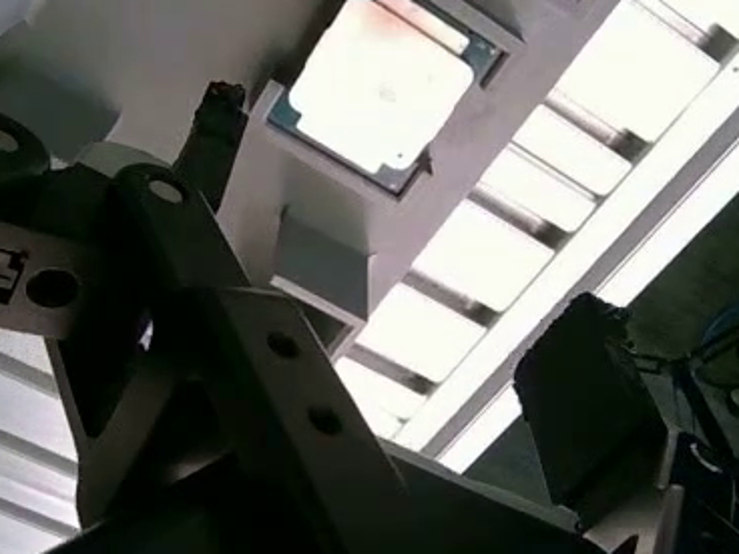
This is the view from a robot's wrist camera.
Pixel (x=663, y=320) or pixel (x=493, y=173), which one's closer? pixel (x=493, y=173)
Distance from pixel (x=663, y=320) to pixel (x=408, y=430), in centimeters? about 110.9 cm
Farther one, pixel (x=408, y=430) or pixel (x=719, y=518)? pixel (x=408, y=430)
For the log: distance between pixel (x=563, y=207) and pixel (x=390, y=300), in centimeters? about 7.0 cm
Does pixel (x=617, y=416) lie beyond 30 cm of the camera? no
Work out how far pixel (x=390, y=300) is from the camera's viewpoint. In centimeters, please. about 29.6 cm
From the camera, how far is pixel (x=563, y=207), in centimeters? about 27.6 cm
